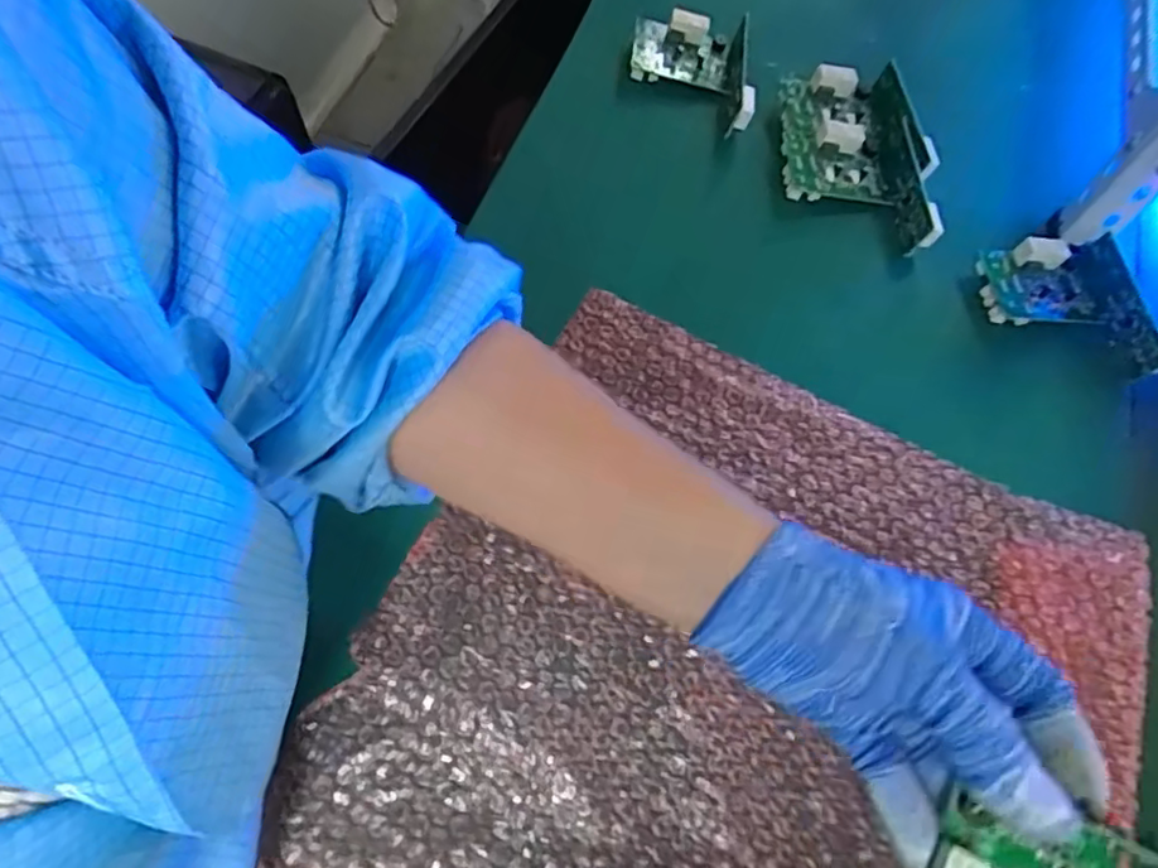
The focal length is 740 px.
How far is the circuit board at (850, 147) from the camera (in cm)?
54.1
